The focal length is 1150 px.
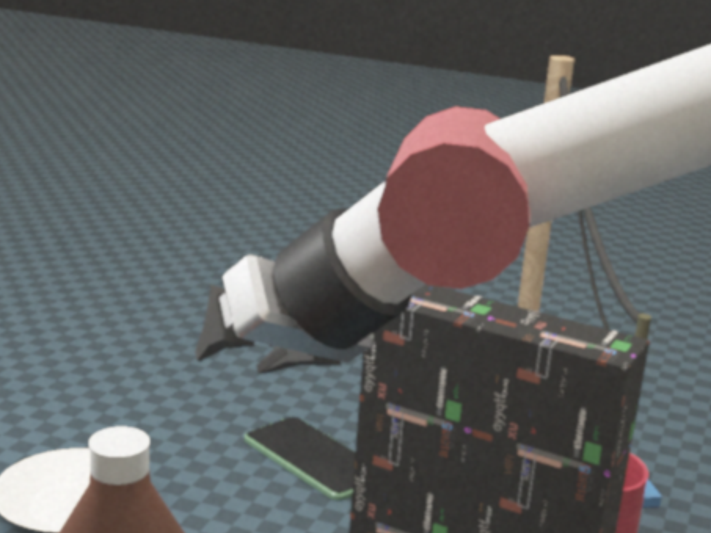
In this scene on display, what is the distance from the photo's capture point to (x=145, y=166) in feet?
7.06

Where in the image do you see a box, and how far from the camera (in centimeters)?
(492, 485), 84.6 centimeters

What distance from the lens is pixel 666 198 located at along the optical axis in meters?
2.20

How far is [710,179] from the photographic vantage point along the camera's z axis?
2.35 m

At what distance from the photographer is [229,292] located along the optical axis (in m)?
0.69

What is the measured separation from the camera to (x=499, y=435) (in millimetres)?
830

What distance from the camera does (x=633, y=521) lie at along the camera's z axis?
1.01m

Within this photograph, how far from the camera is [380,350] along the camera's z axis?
0.86 metres

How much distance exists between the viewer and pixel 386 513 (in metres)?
0.90

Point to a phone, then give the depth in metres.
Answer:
[306, 455], 1.181 metres
